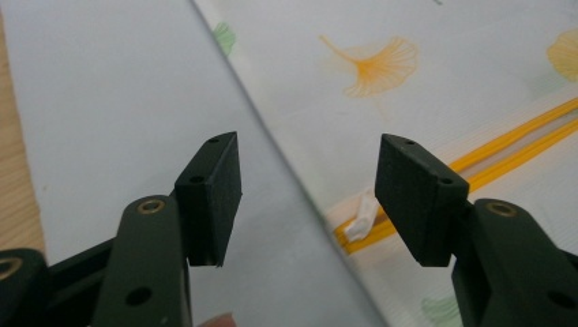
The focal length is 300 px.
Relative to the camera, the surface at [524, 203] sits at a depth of 13.7 centimeters.
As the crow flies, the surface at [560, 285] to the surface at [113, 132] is 18.0 centimeters.
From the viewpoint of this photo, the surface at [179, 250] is 6.0 centimeters away.
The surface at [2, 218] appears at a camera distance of 13.5 centimeters.
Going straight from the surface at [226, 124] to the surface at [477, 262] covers 12.8 centimeters.
